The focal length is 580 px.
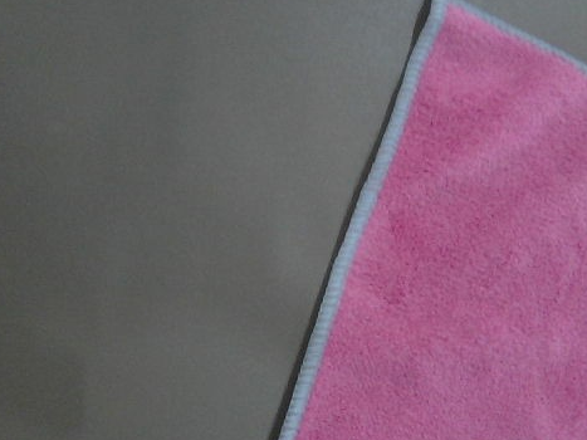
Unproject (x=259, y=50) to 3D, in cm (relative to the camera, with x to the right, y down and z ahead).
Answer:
(-1.2, -6.2, 21.7)

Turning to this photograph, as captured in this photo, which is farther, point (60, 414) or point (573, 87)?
point (573, 87)

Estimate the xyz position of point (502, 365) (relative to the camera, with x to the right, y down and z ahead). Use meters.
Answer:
(0.088, 0.061, 0.241)

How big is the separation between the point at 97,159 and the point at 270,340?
0.290 ft

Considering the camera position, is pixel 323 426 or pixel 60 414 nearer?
pixel 60 414

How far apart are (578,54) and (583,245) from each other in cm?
8.7

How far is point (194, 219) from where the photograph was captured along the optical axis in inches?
8.26

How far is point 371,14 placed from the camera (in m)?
0.230

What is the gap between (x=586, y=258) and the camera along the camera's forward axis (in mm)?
254

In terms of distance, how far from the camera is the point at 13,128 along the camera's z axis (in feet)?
0.637

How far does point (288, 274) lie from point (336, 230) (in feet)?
0.083

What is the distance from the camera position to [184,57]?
0.688 feet

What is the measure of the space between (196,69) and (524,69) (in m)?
0.140

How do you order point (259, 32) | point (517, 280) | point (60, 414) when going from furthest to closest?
point (517, 280) > point (259, 32) > point (60, 414)

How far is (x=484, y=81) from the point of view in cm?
24.2

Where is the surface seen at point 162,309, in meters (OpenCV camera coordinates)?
(-0.046, 0.031, 0.207)

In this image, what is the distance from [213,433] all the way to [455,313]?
10.5 cm

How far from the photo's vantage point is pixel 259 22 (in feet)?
0.714

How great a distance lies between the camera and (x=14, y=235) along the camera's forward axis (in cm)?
19.4

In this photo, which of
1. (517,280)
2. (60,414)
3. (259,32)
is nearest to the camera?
(60,414)

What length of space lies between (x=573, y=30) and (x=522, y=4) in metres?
0.030

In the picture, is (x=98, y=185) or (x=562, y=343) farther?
(x=562, y=343)

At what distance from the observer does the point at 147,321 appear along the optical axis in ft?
0.672
